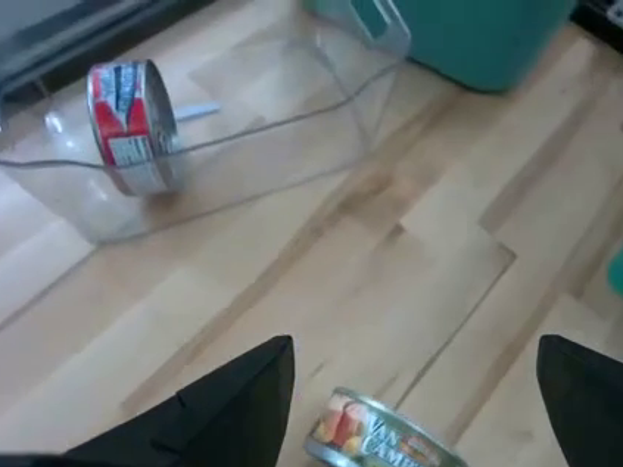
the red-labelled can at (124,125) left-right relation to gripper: left
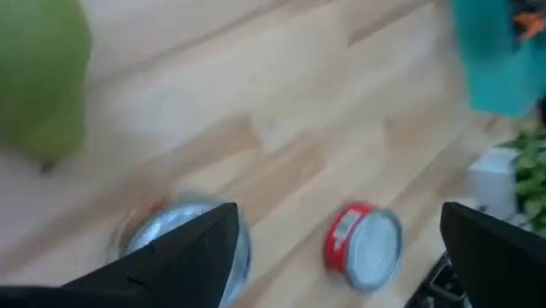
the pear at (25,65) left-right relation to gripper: left
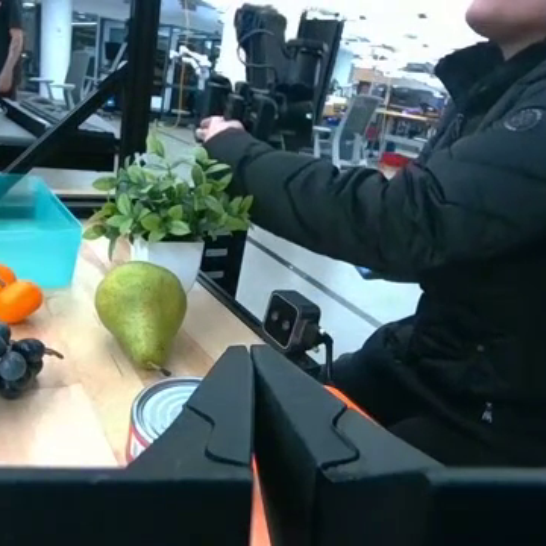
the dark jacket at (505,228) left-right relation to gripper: right
